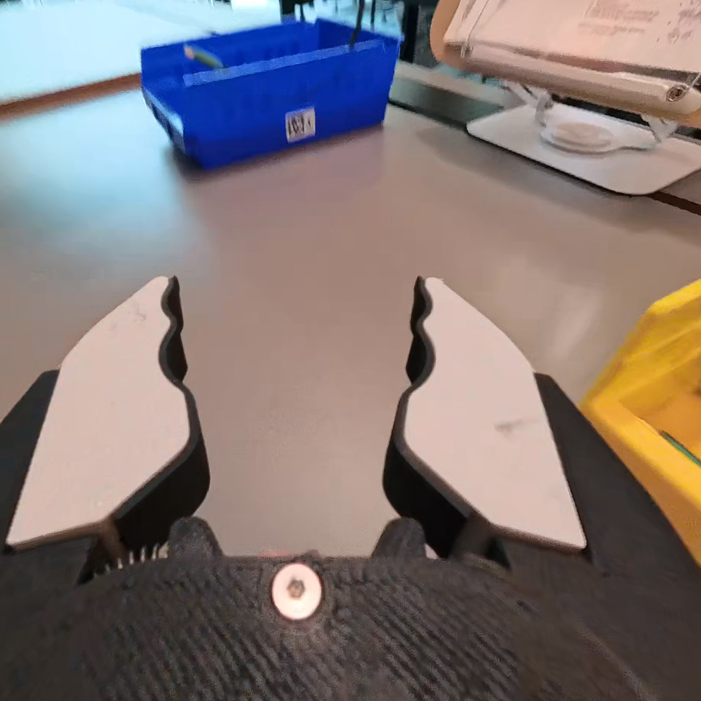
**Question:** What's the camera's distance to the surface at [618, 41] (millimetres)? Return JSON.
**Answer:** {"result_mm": 352}

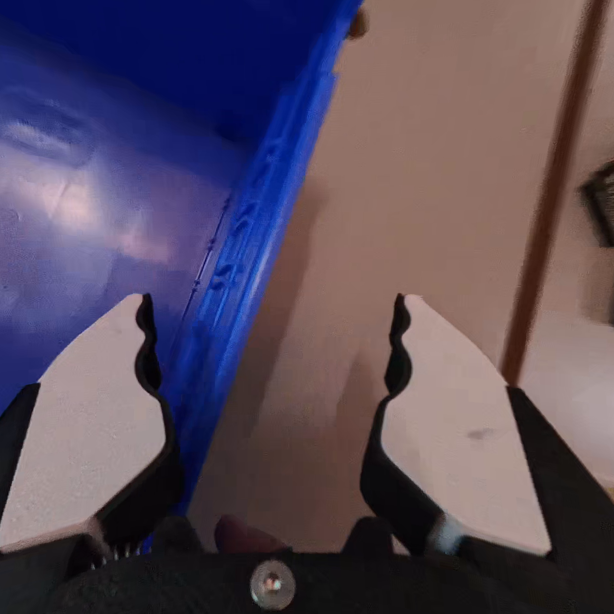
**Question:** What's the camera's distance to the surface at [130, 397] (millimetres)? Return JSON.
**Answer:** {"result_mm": 80}

